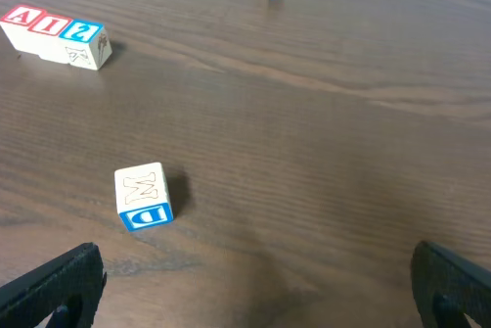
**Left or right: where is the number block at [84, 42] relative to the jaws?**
Easy: left.

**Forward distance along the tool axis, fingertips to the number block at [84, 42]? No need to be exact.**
The number block at [84, 42]: 21 cm.

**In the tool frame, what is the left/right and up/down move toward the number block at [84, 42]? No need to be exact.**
Shift 15 cm left and 4 cm up.

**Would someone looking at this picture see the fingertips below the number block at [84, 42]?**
Yes.

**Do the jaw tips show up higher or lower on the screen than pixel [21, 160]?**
The jaw tips are lower in the photo.

